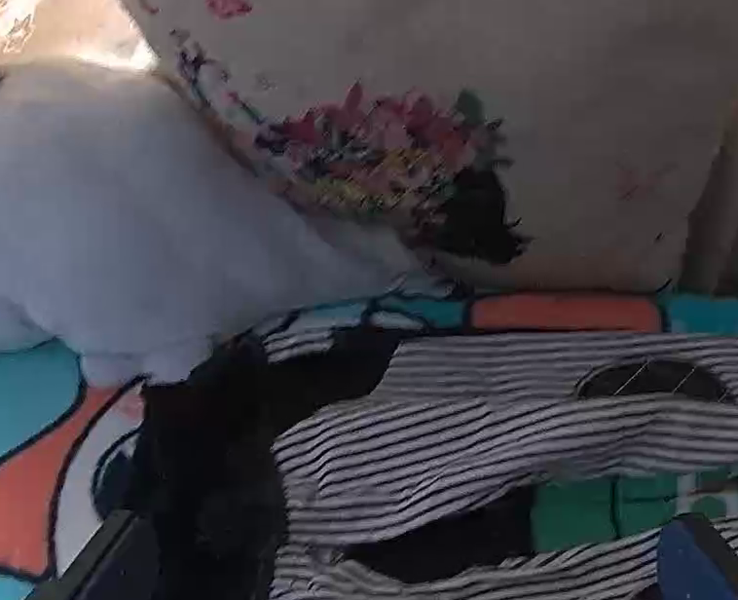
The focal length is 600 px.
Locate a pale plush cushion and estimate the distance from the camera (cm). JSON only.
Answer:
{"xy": [74, 213], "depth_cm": 32.2}

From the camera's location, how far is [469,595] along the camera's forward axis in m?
0.26

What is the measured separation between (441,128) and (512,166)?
0.04 metres

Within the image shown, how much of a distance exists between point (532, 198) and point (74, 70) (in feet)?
0.99

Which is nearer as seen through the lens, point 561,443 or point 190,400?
point 561,443

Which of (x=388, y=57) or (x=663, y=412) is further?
(x=663, y=412)

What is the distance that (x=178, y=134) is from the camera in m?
0.34

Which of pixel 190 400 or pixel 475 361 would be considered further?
pixel 475 361

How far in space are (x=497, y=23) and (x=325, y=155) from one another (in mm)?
117

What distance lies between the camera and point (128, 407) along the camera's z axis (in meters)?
0.36

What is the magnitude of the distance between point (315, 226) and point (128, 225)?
0.12m

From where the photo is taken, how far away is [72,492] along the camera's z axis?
0.32 metres

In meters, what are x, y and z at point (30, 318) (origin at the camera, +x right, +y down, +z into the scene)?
(-0.231, 0.009, 0.362)

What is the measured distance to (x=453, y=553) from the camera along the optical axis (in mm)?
273

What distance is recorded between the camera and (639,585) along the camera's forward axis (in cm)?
24.0

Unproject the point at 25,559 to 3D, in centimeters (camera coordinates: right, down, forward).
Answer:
(-20.2, 14.5, 28.2)

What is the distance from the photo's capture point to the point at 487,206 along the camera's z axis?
31.2cm

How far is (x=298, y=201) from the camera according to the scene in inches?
14.11
